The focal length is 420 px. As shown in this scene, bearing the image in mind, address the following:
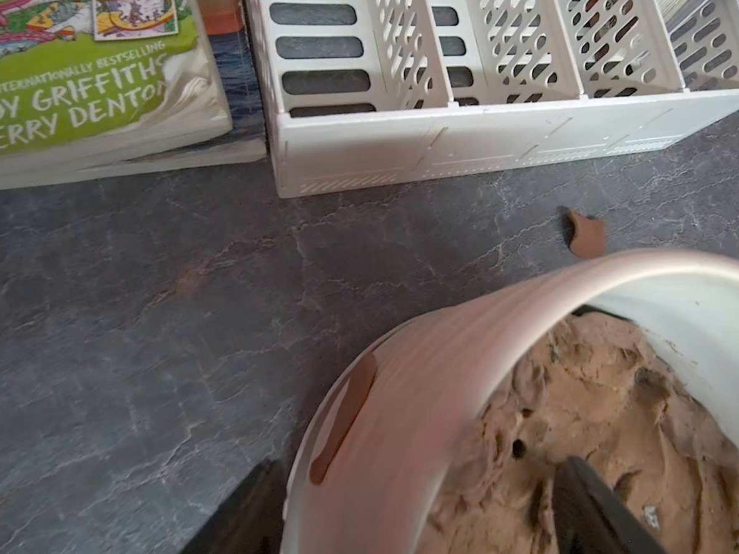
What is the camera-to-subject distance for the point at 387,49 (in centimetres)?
26.9

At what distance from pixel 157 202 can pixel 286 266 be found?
0.253 feet

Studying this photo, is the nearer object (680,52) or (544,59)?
(544,59)

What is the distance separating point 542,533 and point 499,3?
0.991 feet

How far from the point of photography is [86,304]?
0.781 ft

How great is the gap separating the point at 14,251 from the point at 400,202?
206 millimetres

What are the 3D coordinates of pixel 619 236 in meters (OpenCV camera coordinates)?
(0.199, -0.030, 0.311)

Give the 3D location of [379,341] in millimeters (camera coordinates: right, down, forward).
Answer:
(7, 34, 248)

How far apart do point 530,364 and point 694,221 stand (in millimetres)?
290

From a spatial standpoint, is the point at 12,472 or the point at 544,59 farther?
the point at 544,59

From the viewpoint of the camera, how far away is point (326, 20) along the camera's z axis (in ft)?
0.934

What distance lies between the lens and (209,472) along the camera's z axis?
23.8cm

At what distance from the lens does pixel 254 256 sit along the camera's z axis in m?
0.257

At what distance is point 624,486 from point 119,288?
0.834 feet

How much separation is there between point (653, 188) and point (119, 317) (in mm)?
389

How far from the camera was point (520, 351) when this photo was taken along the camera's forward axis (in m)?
0.094

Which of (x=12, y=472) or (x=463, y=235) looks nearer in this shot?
(x=12, y=472)

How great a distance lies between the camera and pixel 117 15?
0.216 meters

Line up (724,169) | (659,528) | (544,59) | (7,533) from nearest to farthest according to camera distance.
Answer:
(659,528) → (7,533) → (544,59) → (724,169)

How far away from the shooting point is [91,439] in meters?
0.231

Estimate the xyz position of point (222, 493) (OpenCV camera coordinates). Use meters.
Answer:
(-0.074, 0.104, 0.238)

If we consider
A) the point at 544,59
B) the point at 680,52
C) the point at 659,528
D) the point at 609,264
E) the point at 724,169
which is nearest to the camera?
the point at 609,264

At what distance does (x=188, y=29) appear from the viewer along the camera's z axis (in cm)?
21.3
